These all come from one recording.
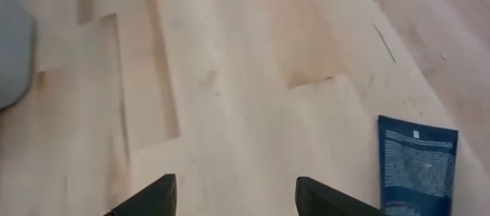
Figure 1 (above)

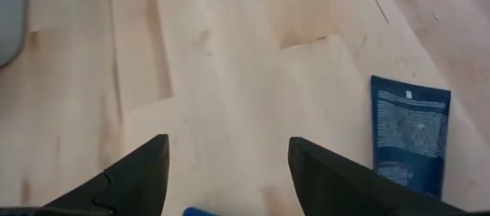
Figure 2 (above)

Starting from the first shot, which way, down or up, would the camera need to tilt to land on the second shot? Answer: down
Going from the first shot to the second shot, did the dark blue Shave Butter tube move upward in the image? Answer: yes
